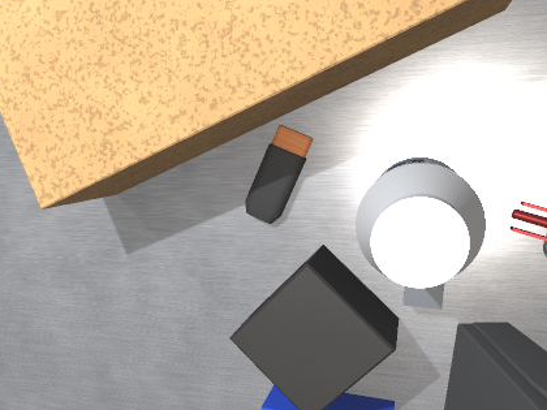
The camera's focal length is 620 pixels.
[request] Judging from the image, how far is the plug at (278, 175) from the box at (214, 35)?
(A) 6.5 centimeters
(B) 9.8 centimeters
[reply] (B) 9.8 centimeters
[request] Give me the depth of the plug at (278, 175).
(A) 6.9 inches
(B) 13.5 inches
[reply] (B) 13.5 inches
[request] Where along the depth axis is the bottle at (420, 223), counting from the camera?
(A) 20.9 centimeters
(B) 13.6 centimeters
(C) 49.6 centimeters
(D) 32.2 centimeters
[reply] (A) 20.9 centimeters
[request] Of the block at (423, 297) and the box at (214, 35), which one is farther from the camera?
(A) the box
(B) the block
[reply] (B) the block
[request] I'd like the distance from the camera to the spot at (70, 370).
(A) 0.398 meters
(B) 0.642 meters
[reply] (A) 0.398 meters
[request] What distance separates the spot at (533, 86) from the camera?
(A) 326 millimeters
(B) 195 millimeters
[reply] (A) 326 millimeters
